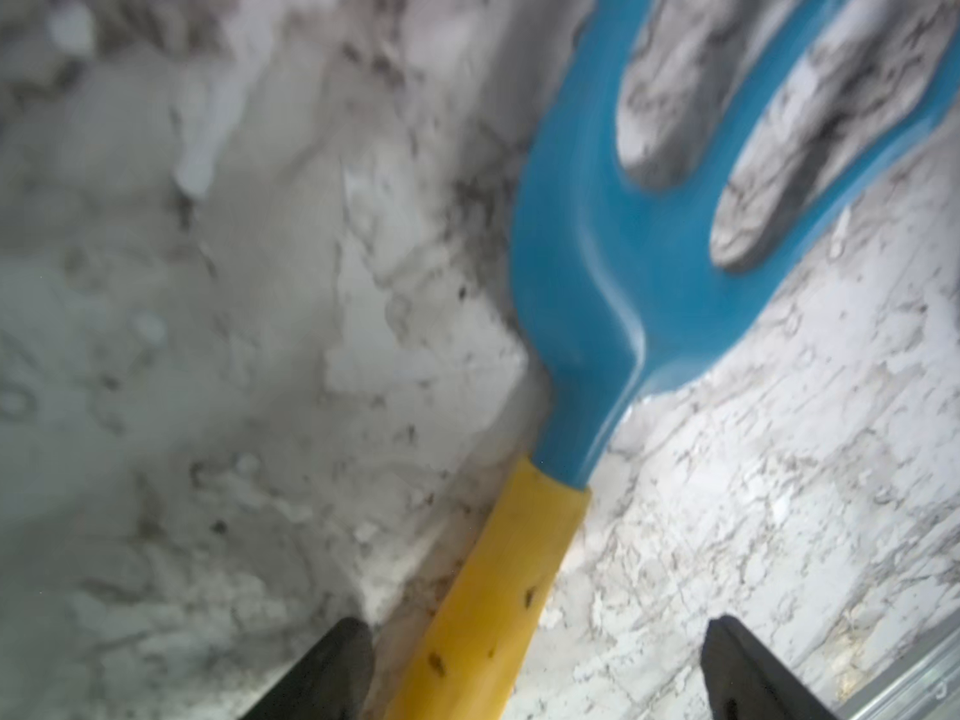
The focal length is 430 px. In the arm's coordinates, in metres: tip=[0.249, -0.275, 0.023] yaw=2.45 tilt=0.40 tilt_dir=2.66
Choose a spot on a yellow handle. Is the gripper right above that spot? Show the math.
Yellow handle: at (446, 708)
Spot straight below the gripper: (509, 588)
Gap right in the image ≈ -0.021 m
Gap up in the image ≈ 0.000 m
Image right, in the arm's axes = (cos(yaw), sin(yaw)) = (cos(2.45), sin(2.45)) = (-0.770, 0.638)
Image up, in the arm's axes = (-sin(yaw), cos(yaw)) = (-0.638, -0.770)
Move = gap right × image right + gap up × image up = -0.021 × (-0.770, 0.638) + 0.000 × (-0.638, -0.770) = (0.016, -0.013) m
Goal = tip + move = (0.249, -0.275) + (0.016, -0.013) = (0.265, -0.288) m
Distance to move = √(0.016² + (-0.013)²) = 0.021 m
Lined up (within 0.02 m)? 0.021 ≥ 0.02, so no
